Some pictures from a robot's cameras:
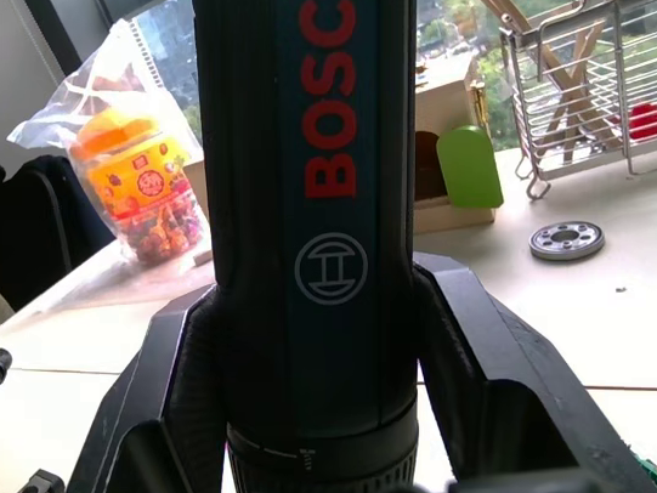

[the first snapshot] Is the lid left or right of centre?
Left.
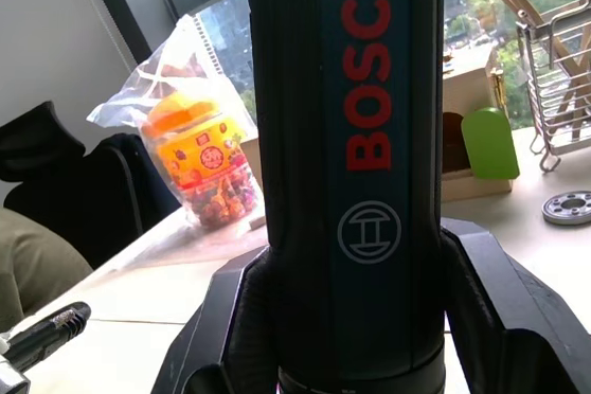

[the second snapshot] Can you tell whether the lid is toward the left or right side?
Left.
